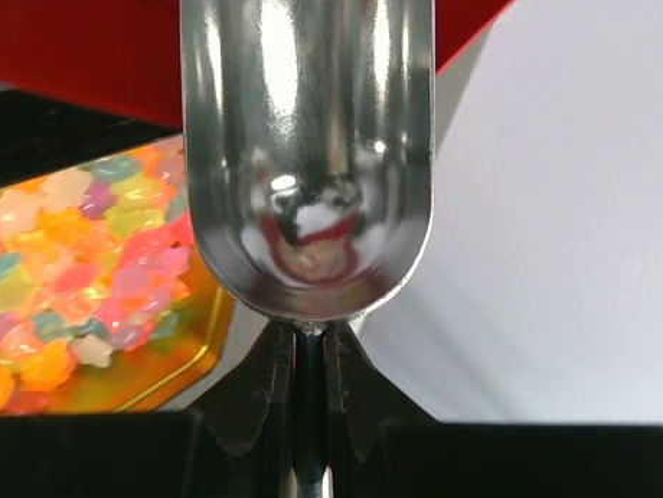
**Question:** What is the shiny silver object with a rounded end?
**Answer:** It is a metal scoop.

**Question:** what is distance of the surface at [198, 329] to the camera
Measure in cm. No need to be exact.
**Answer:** 32

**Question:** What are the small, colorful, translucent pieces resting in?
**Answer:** They are resting in a golden tray.

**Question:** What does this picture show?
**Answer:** A robot's dark gripper holds a shiny metal scoop, with a golden tray of colorful candy-like pieces, a red object and a plain white surface around it.

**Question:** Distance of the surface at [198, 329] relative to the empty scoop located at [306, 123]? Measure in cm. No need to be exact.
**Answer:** 22

